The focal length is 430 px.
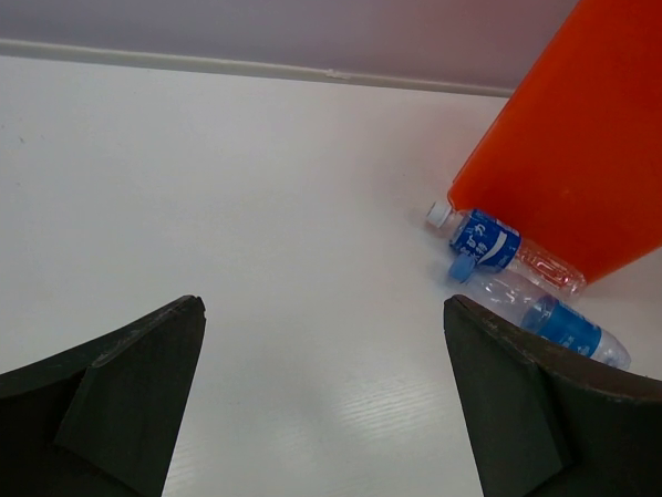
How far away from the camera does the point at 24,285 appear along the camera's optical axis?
39.2cm

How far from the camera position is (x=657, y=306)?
0.630 m

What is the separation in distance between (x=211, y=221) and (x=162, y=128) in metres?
0.148

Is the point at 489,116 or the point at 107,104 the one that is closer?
the point at 107,104

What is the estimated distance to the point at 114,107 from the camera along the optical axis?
532mm

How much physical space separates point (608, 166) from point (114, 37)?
63.5 cm

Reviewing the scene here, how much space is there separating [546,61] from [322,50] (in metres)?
0.354

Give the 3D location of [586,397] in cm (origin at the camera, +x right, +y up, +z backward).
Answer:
(3.8, -2.2, -6.2)

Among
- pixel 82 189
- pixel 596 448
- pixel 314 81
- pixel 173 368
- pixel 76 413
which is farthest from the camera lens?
pixel 314 81

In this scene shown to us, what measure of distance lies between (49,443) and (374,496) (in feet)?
1.210

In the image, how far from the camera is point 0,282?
387 millimetres

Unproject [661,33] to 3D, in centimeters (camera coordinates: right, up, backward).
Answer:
(28.4, 18.5, -36.5)

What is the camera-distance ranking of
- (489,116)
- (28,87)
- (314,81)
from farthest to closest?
1. (489,116)
2. (314,81)
3. (28,87)

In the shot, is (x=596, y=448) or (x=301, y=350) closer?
(x=596, y=448)

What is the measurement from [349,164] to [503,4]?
0.386 meters

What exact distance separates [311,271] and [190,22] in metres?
0.392

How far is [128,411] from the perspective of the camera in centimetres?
10.0

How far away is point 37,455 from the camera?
0.071 m

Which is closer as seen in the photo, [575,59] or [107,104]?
[575,59]

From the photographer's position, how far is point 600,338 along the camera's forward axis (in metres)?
0.480

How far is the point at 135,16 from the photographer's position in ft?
1.880

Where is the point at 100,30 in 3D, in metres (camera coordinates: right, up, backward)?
(-0.305, 0.288, -0.577)

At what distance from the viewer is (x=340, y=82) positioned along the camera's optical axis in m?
0.702
